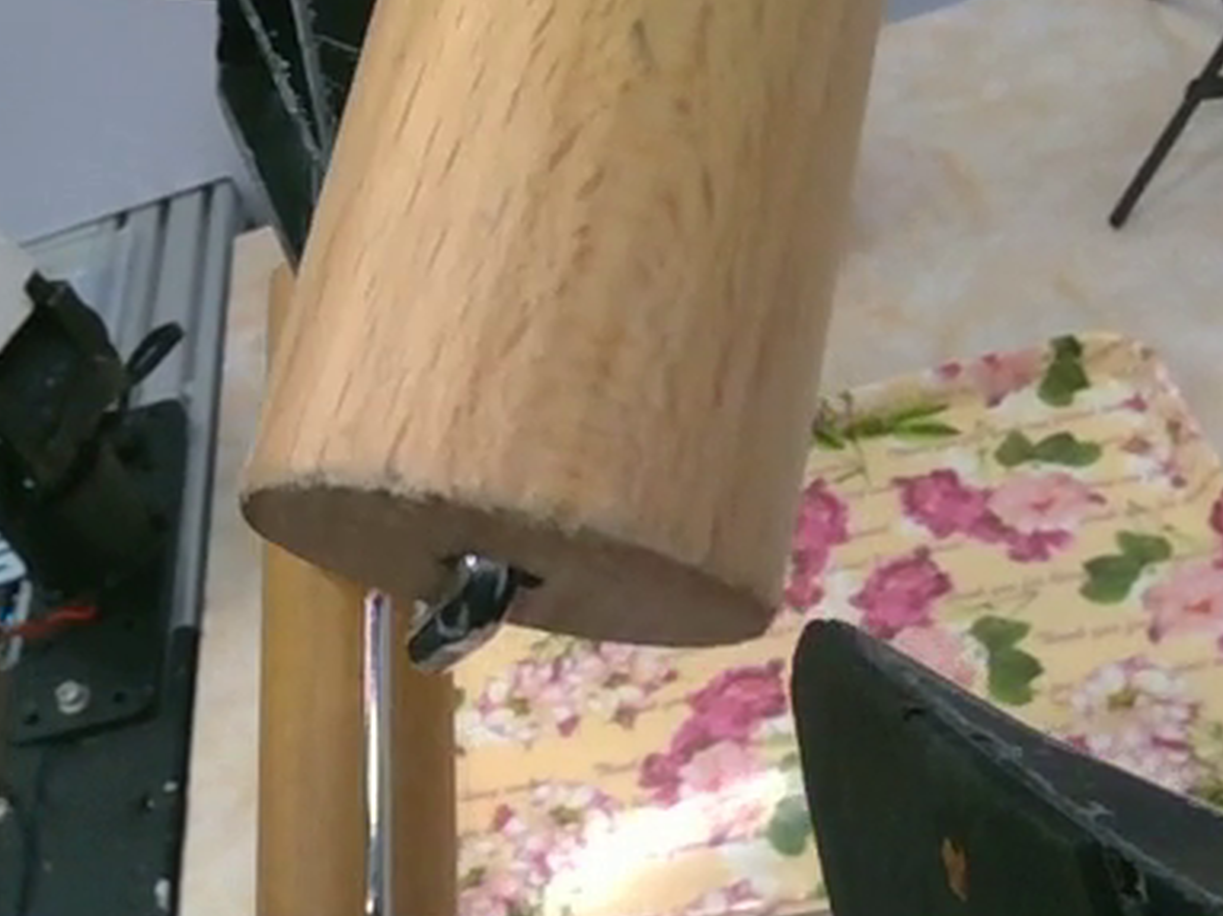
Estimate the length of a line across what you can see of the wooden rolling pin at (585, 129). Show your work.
True size ≈ 3.0 cm
Endpoints: (355, 85), (850, 181)
Apparent size = √((850 - 355)² + (181 - 85)²) = 504 px
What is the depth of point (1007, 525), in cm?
50.1
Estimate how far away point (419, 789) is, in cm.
19.7
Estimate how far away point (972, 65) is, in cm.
70.3
